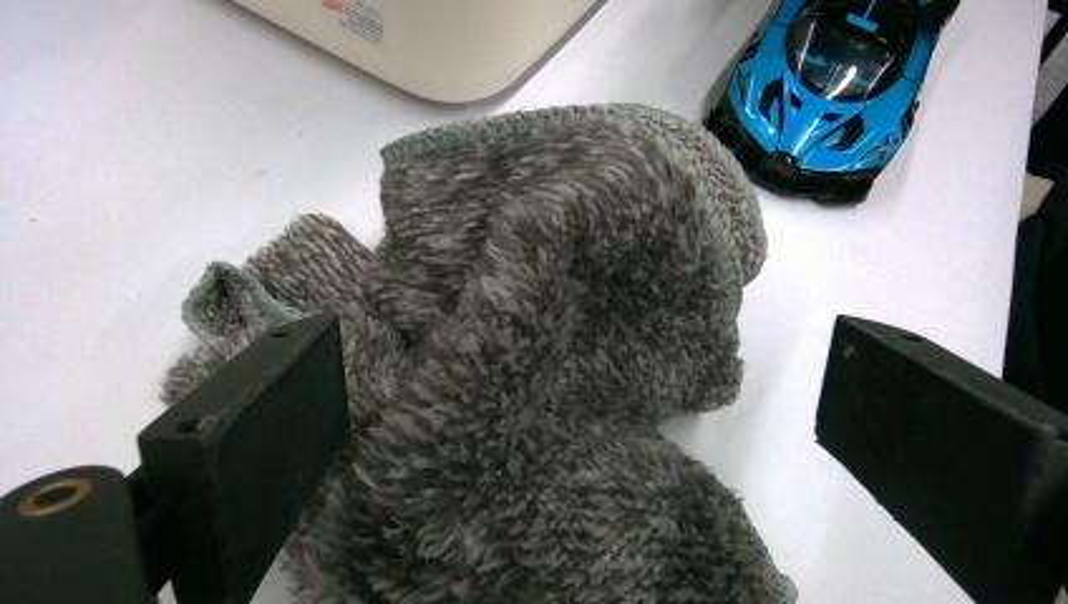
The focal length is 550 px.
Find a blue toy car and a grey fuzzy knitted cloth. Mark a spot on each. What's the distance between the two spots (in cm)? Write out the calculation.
Blue toy car: at (814, 111), depth ≈ 19.8 cm
Grey fuzzy knitted cloth: at (535, 308), depth ≈ 8.4 cm
Difference in the image plane ≈ 12.4 cm
Depth difference = 19.8 − 8.4 = 11.4 cm
Total distance = √(difference in the image plane² + depth difference²) = √(12.4² + 11.4²) = 16.8 cm
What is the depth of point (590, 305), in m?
0.11
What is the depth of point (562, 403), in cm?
11.0
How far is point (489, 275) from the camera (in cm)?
8.4
